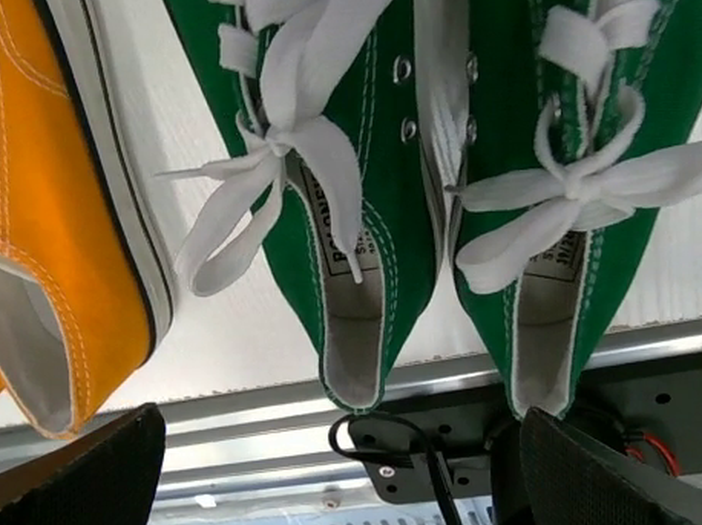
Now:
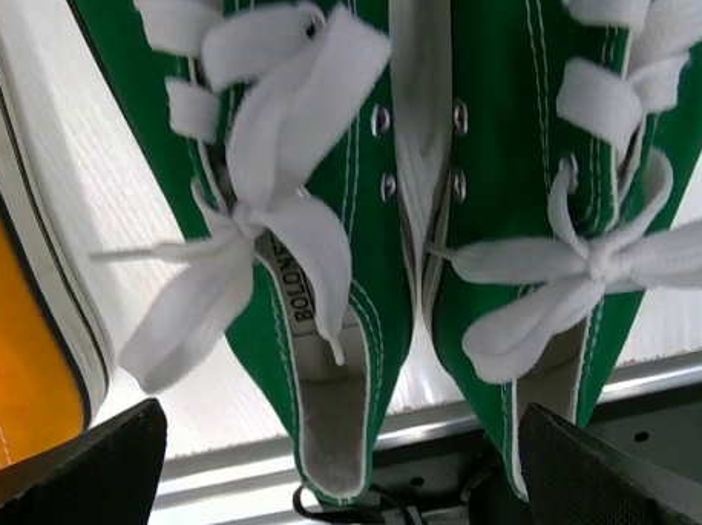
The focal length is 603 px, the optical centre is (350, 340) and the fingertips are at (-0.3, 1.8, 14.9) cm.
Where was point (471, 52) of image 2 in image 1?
[480, 8]
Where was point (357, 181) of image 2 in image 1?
[373, 115]
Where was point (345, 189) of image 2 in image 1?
[362, 121]
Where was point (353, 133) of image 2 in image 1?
[369, 73]
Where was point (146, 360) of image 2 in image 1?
[193, 263]
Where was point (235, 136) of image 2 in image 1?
[266, 67]
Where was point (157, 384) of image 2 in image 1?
[204, 289]
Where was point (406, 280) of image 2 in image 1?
[430, 223]
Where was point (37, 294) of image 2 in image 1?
[117, 226]
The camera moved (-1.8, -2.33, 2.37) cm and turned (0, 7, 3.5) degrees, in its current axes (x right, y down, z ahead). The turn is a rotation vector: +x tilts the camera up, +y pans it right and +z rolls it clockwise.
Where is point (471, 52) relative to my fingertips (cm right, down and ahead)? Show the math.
Same point in image 1: (480, 8)
Lens distortion: small
With the camera's turn undone = (480, 8) rotated by (0, -7, -3.5) degrees = (385, 9)
Shift in x = 385 − 471 = -86 px
Pixels from centre = 385 − 350 = 35 px
Depth = (focal length × move right − pixels from centre × move ahead) / shift = (603 × (-1.8) − 35 × 2.37) / (-86) = (-1085.4 − 82.95) / (-86) = -1168.35 / (-86) = 13.6 cm
Right of the camera = (x − centre x) × depth / focal length = (471 − 350) × 13.6 / 603 = 2.7 cm
Down from the camera = (y − centre y) × depth / focal length = (52 − 340) × 13.6 / 603 = -6.5 cm
Offset = (right, down, depth) − fingertips = (2.7, -6.5, 13.6) − (-0.3, 1.8, 14.9) = (3.0, -8.3, -1.3) cm
Would the fingertips close on that exact spot? no
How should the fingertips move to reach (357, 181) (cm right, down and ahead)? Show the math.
Same point in image 1: (373, 115)
Lens distortion: small
With the camera's turn undone = (373, 115) rotated by (0, -7, -3.5) degrees = (285, 115)
Shift in x = 285 − 357 = -72 px
Pixels from centre = 285 − 350 = -65 px
Depth = (focal length × move right − pixels from centre × move ahead) / shift = (603 × (-1.8) − (-65) × 2.37) / (-72) = (-1085.4 − (-154.05)) / (-72) = -931.35 / (-72) = 12.9 cm
Right of the camera = (x − centre x) × depth / focal length = (357 − 350) × 12.9 / 603 = 0.1 cm
Down from the camera = (y − centre y) × depth / focal length = (181 − 340) × 12.9 / 603 = -3.4 cm
Offset = (right, down, depth) − fingertips = (0.1, -3.4, 12.9) − (-0.3, 1.8, 14.9) = (0.4, -5.2, -2.0) cm
Would the fingertips close on that exact spot? no
